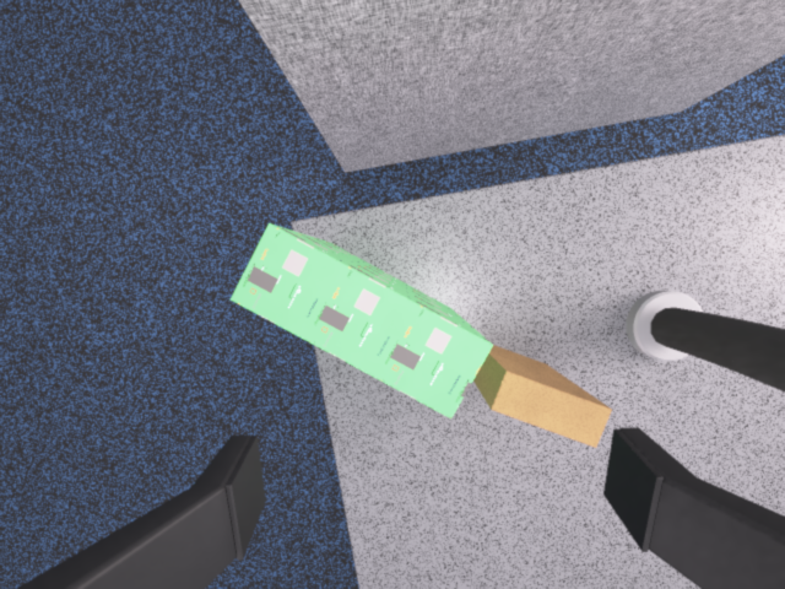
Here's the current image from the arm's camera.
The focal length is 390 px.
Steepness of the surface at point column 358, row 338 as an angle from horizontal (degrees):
0°
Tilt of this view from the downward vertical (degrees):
4°
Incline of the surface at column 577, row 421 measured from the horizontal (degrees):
0°
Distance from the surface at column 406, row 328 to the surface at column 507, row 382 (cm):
13.5 cm
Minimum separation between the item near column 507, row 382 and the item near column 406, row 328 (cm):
4.5 cm
